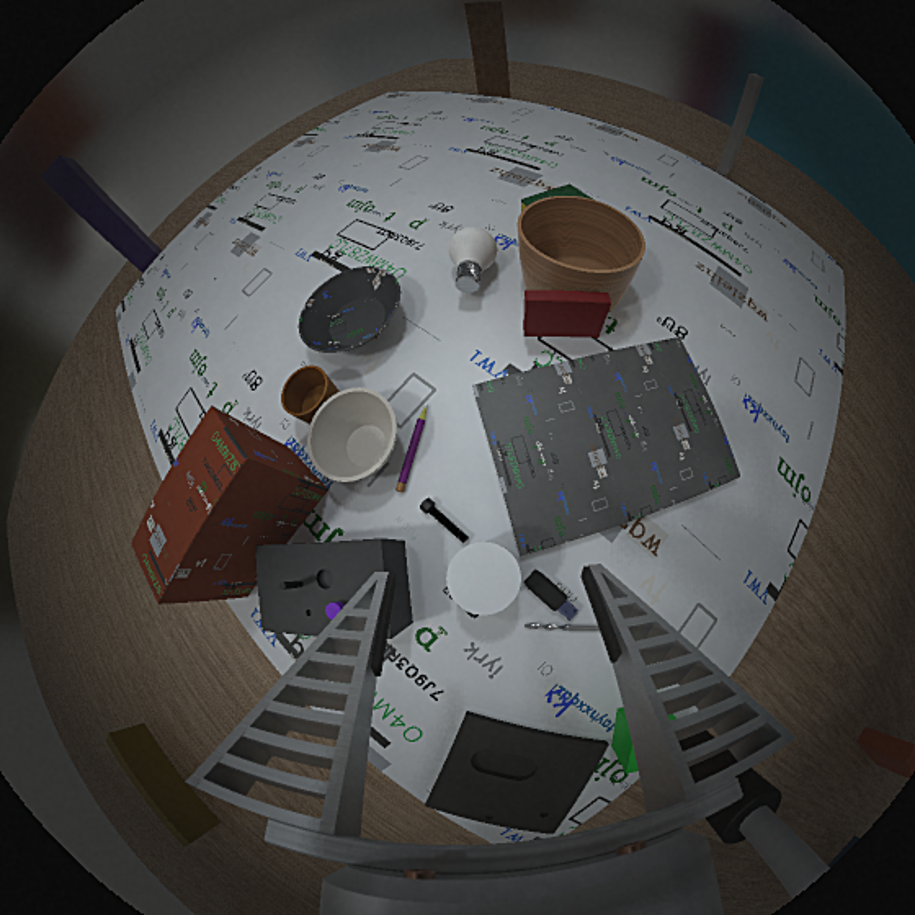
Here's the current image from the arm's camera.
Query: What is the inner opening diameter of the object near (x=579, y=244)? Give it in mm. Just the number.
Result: 120
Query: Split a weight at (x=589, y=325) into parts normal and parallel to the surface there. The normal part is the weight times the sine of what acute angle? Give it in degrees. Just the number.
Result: 0
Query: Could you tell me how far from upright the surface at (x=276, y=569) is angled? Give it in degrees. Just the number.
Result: 90
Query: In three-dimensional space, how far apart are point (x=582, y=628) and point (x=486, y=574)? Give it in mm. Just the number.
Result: 107
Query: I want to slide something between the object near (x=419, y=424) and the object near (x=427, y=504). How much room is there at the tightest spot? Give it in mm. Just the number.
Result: 21
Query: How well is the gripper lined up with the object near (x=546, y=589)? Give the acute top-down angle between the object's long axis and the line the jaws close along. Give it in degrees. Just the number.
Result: 45
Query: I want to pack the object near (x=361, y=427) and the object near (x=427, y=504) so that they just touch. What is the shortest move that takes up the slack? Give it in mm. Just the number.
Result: 45
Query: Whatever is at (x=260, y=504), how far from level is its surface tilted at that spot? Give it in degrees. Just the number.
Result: 90
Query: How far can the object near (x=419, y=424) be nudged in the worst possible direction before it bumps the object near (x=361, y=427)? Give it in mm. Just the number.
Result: 14
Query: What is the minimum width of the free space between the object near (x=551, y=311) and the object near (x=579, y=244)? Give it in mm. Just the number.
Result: 5
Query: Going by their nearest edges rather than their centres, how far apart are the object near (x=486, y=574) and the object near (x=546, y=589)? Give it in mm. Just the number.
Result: 6
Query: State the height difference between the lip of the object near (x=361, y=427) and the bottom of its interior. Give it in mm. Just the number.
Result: 37
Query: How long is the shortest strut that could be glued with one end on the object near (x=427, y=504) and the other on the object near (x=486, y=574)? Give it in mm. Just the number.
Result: 7
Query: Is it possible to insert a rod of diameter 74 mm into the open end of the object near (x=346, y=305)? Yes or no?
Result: Yes.
